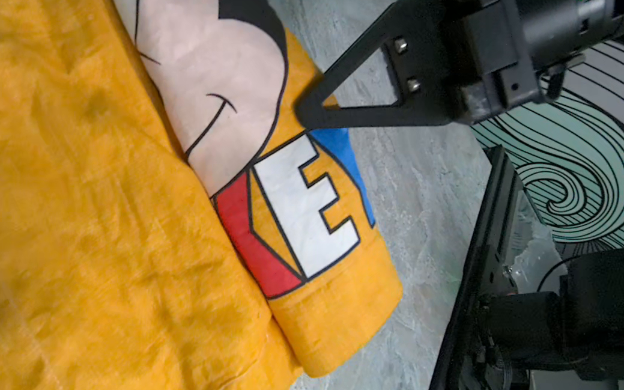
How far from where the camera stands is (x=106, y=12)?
220 mm

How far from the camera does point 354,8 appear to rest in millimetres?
482

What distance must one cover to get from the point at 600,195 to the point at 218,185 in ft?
2.035

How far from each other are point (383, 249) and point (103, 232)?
0.172m

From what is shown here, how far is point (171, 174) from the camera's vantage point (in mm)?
225

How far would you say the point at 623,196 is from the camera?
0.662m

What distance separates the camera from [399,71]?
231 millimetres

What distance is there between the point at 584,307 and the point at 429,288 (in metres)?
0.115

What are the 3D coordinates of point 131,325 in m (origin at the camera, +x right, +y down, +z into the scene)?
(-0.093, 0.063, 0.194)

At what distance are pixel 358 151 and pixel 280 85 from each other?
0.575ft

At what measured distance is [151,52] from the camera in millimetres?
218

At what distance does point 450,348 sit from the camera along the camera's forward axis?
0.418 metres

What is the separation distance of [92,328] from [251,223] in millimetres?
102

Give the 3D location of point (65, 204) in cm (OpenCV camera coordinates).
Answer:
(-12.5, 0.5, 18.3)

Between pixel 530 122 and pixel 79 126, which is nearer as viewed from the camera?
pixel 79 126

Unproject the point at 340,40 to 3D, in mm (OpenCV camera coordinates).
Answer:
(24, -150, 437)

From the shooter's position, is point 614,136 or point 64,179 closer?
point 64,179

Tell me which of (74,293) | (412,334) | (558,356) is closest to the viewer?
(74,293)

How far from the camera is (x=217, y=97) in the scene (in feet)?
0.748

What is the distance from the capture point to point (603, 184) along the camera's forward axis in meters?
0.663

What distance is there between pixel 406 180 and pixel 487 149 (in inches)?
11.42

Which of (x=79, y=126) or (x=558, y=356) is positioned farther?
(x=558, y=356)

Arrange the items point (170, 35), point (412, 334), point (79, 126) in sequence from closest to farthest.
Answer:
point (79, 126)
point (170, 35)
point (412, 334)
